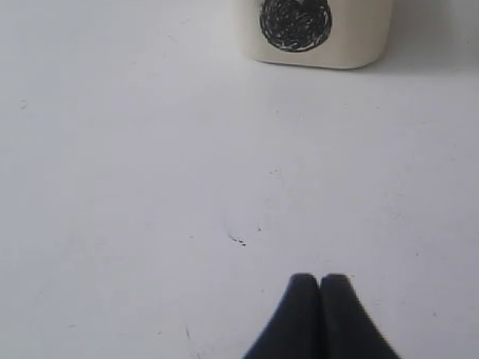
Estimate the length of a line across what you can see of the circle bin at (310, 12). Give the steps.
Real span ≈ 14.8 cm
Edge pixels: (231, 6), (392, 6)
Span in pixels = 392 − 231 = 161 px
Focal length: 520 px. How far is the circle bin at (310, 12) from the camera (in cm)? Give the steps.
Distance from the camera = focal length × real span / span in pixels = 520 × 14.8 / 161 = 47.8 cm
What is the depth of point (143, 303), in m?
0.289
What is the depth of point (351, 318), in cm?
9.4
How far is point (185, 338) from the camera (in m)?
0.272
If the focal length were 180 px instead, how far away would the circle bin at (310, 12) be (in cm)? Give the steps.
Distance from the camera = focal length × real span / span in pixels = 180 × 14.8 / 161 = 16.5 cm
